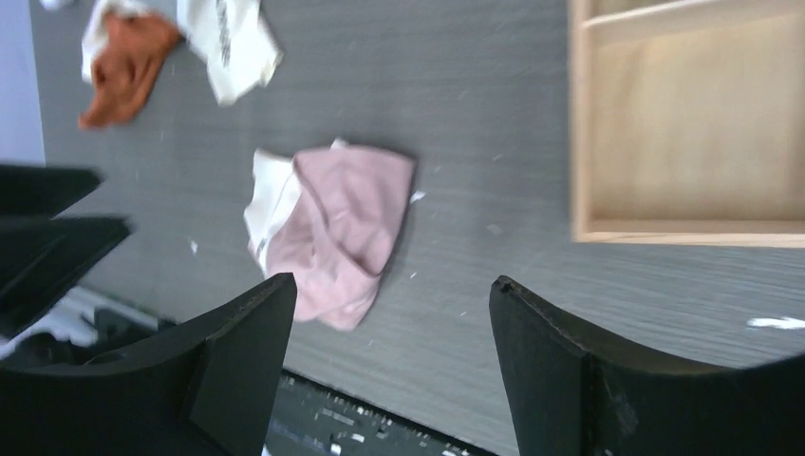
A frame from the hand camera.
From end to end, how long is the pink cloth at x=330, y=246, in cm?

14.7 cm.

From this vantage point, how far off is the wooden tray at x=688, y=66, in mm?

225 mm.

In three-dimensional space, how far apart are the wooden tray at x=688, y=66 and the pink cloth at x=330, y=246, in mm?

250 mm.

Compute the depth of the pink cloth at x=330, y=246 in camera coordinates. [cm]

31.0 cm.

